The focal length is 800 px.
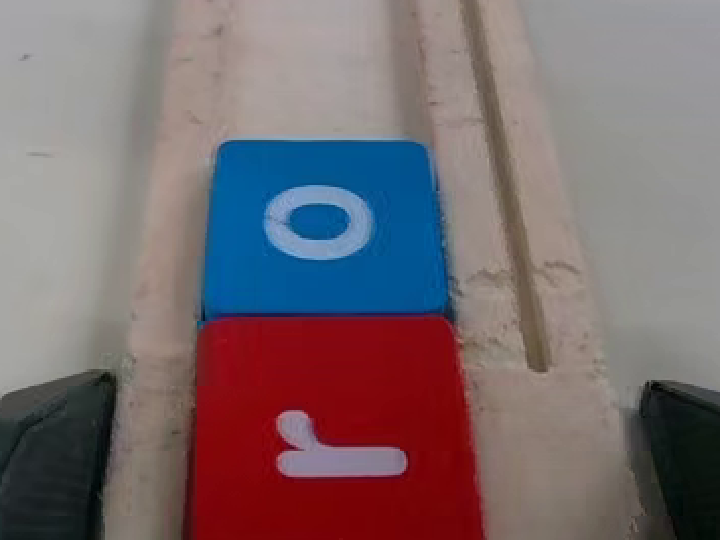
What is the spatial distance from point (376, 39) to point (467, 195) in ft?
0.150

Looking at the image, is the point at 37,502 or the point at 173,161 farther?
the point at 173,161

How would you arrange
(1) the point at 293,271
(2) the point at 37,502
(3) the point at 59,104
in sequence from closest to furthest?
1. (2) the point at 37,502
2. (1) the point at 293,271
3. (3) the point at 59,104

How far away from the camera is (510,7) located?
15.2 cm

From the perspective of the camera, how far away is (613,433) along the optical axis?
0.314ft

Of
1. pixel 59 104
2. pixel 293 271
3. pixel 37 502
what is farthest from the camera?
pixel 59 104

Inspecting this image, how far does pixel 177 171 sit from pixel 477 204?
0.044m

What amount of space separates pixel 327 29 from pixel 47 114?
53 mm

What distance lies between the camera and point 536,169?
0.124m

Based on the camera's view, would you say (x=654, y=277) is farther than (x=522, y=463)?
Yes

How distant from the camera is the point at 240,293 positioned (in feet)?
0.315

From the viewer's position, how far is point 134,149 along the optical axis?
14.0cm

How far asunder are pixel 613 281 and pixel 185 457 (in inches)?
2.84

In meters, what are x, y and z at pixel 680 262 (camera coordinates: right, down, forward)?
(0.050, -0.001, 0.128)

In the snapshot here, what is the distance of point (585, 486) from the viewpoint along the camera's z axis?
0.297 feet

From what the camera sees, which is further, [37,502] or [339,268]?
[339,268]

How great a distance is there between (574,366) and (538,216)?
0.026 meters

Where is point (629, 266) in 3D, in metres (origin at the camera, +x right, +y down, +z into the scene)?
(0.042, 0.000, 0.128)

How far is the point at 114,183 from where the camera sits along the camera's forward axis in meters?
0.135

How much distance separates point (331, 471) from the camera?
0.083 meters

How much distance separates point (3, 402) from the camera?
8.2 centimetres

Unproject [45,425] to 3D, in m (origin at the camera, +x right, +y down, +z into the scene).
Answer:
(-0.031, 0.015, 0.076)
